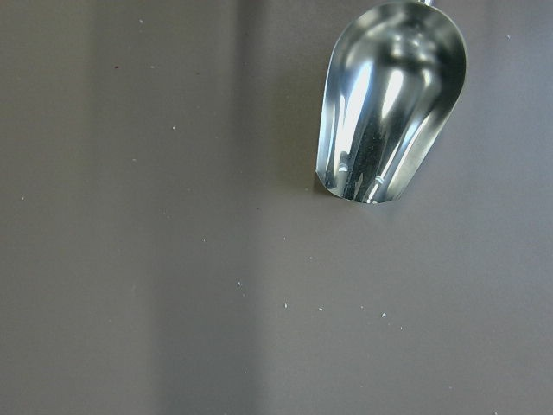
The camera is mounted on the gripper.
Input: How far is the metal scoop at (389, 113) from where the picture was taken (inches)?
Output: The camera is 12.0 inches from the metal scoop at (389, 113).
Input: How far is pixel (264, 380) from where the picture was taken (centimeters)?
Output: I'd say 33.3 centimeters.
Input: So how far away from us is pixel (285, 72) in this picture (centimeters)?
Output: 32.8 centimeters, roughly.
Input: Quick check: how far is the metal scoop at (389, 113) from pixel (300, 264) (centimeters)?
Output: It comes to 13.9 centimeters.
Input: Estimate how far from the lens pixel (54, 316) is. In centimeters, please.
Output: Close to 34.0 centimeters.
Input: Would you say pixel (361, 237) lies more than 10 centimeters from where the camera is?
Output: yes
